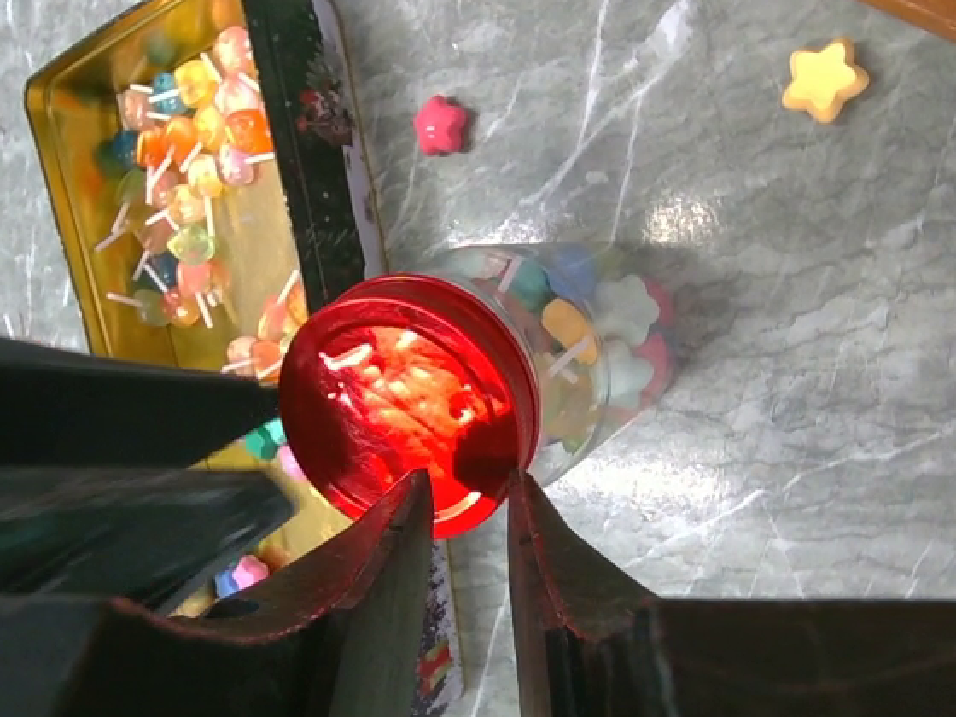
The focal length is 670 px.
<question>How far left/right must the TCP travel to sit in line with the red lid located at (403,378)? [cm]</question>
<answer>left by 1.5 cm</answer>
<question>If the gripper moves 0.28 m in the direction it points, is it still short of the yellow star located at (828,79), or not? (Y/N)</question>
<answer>N</answer>
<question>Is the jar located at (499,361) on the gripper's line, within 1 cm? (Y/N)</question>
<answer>N</answer>
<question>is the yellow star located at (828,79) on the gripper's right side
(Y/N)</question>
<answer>Y</answer>
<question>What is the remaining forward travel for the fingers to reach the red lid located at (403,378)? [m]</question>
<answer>0.020 m</answer>
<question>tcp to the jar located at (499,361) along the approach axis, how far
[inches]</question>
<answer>0.7 in</answer>
